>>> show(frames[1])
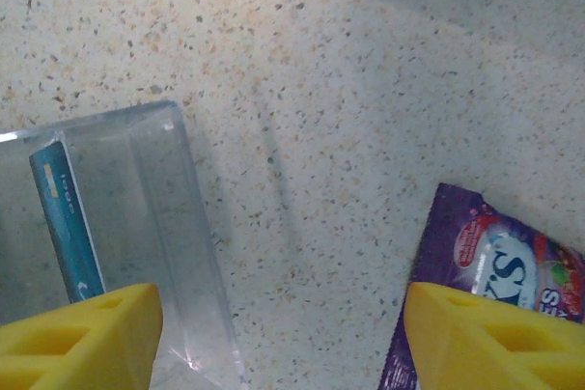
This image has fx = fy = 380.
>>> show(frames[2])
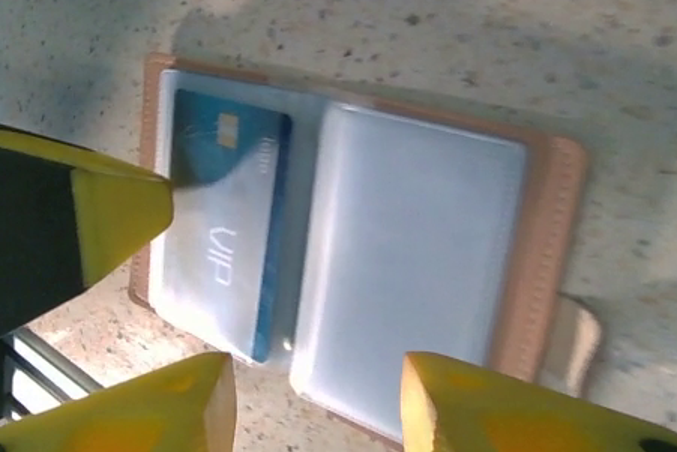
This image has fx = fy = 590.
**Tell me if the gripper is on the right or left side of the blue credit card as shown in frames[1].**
right

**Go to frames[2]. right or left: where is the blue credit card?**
left

